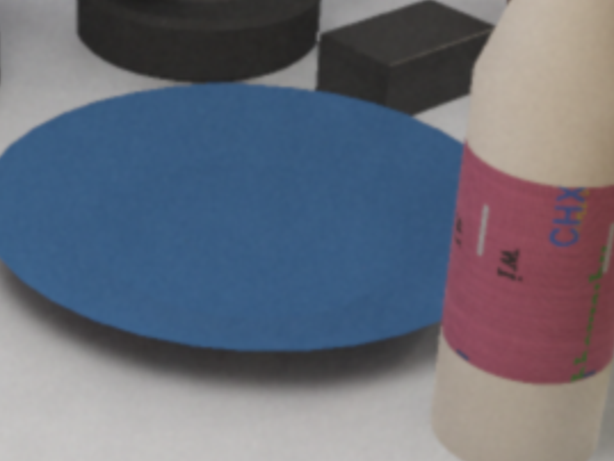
The plate located at (231, 215) and the bottle located at (558, 158): which of them is farther from the lens?

the plate

Quick one: depth of the block located at (405, 58)? A rough figure will do.

783 millimetres

Give me the depth of the point at (475, 343). A rough figure will do.

543 millimetres

Not the pixel distance, the real one: how far is the block located at (405, 58) from the plate located at (231, 215)? A rough figure will do.

140 millimetres

The point at (144, 96) — depth? A rough figure will do.

758 millimetres

In terms of distance to the camera, which is greater: the point at (551, 386) or the point at (281, 117)?

the point at (281, 117)

